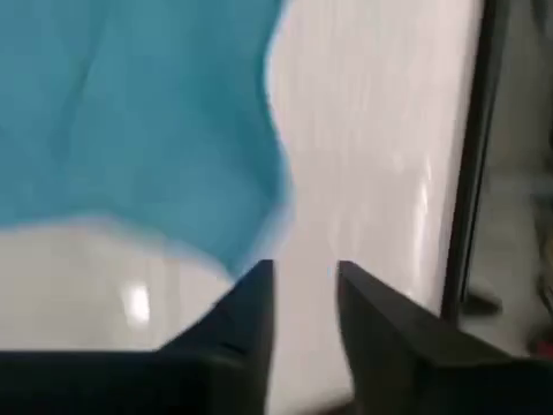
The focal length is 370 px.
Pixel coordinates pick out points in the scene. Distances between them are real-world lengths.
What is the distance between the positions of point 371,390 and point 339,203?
27.4 centimetres

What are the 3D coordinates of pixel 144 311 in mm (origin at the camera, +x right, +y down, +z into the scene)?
(-98, 78, 276)

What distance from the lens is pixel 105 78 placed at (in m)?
0.235

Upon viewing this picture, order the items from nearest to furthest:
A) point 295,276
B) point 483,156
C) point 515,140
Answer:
point 295,276 < point 483,156 < point 515,140

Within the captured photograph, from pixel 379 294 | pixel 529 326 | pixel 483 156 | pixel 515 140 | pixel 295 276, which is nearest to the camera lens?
pixel 379 294

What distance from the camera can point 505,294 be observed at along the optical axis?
2117 millimetres

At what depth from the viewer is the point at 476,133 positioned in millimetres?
409

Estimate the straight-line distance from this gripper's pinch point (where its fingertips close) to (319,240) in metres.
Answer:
0.237

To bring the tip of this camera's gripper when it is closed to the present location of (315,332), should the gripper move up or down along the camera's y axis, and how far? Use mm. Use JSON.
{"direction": "down", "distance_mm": 102}

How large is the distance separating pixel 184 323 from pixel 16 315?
0.372ft

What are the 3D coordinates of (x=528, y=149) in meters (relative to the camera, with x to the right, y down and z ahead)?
(1.317, -0.305, 1.958)

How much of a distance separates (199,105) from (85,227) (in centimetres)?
11.5

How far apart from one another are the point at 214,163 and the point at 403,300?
222 millimetres

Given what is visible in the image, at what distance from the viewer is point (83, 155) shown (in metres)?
0.237

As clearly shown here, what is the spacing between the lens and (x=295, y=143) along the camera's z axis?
313 mm

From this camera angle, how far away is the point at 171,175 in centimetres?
26.7

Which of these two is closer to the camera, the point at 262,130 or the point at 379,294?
the point at 379,294

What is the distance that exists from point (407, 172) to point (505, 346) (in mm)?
2373

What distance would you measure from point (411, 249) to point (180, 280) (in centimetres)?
25.3

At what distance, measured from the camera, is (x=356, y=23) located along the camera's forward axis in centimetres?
32.0

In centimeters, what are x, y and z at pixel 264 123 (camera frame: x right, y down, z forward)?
(-1.0, -6.6, 29.5)

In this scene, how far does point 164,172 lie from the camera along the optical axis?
264 mm

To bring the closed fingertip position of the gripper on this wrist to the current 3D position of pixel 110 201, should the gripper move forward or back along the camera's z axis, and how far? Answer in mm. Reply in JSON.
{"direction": "forward", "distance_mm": 141}

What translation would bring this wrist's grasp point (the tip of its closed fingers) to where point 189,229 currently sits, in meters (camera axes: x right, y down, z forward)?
(-0.075, -0.002, 0.172)

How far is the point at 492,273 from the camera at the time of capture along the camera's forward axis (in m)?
2.017

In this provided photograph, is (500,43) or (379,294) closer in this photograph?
(379,294)

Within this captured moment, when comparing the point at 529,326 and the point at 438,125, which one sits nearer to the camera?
the point at 438,125
